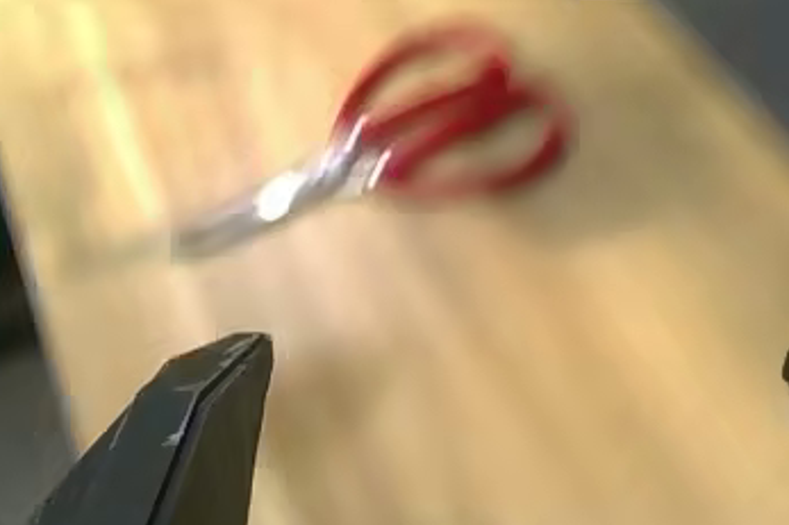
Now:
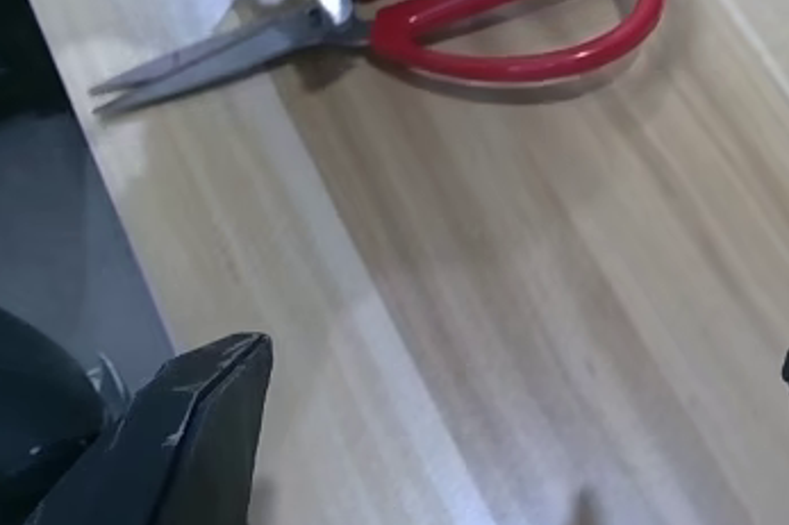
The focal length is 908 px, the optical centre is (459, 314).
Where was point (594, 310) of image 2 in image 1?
out of view
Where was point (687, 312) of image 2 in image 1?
out of view
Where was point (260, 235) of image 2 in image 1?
hidden
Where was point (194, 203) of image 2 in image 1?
hidden
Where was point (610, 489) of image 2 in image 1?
out of view
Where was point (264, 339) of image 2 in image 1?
on the gripper
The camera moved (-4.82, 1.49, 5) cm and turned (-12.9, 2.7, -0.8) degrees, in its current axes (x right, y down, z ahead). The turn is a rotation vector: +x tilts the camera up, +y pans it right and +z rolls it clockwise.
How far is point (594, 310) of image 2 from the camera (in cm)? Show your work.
Same point in image 1: out of view, so can't triangulate
Depth ~ 23.9 cm
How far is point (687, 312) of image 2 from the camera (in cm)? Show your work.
Same point in image 1: out of view, so can't triangulate
Depth ~ 24.0 cm
